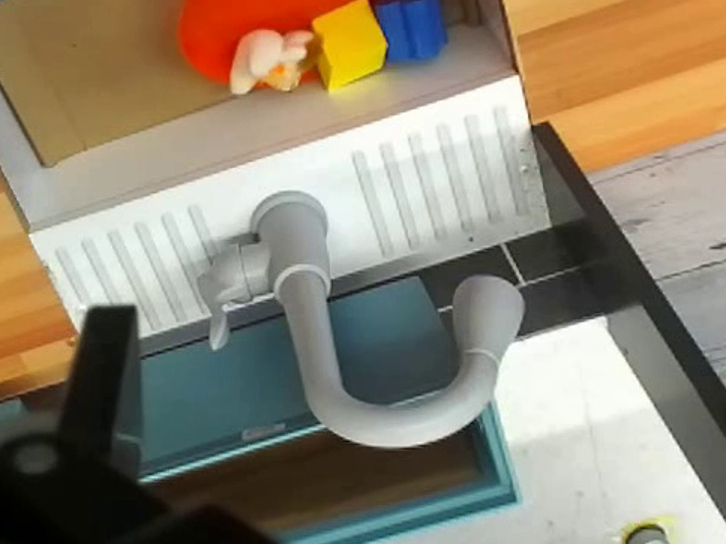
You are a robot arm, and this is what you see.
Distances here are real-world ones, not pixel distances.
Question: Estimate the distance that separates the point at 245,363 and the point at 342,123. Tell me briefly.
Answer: Best guess: 6.6 inches.

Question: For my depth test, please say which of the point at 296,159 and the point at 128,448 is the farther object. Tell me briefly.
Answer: The point at 296,159 is the more distant one.

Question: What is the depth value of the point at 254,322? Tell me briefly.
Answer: About 29.2 inches from the camera.

